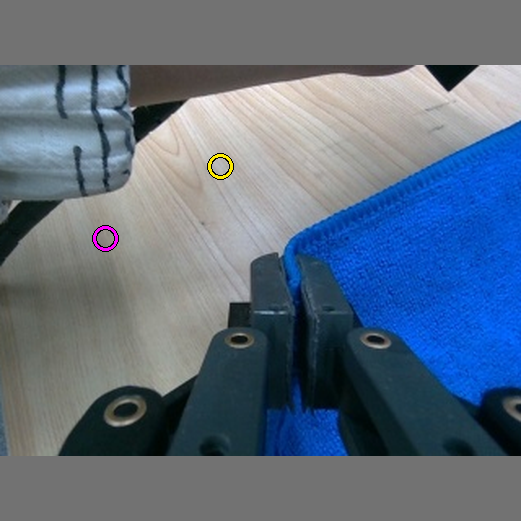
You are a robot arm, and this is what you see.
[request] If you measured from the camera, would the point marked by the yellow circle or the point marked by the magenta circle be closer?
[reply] the point marked by the magenta circle
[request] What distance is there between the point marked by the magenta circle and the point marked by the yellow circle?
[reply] 8.7 cm
